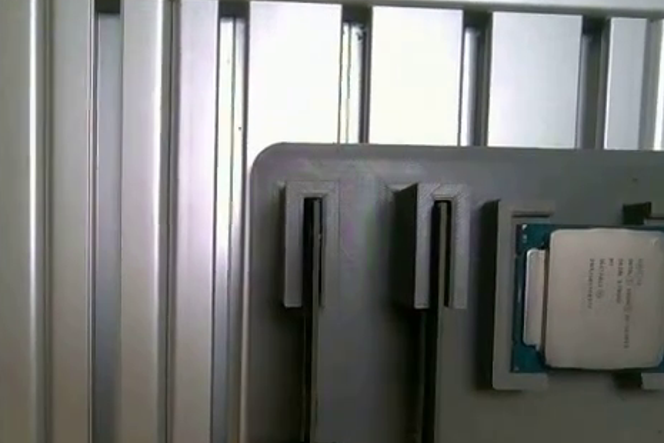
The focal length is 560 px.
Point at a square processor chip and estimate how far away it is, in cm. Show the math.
Pixel: (599, 300)
Edges: (598, 369), (601, 228)
Size in the image = √((601 - 598)² + (369 - 228)²) = 141 px
Actual size ≈ 4.2 cm
Depth = focal length × actual size / size in the image = 560 × 4.2 / 141 = 16.7 cm
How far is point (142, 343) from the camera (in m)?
0.184
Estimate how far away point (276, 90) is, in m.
0.181
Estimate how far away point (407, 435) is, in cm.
17.9
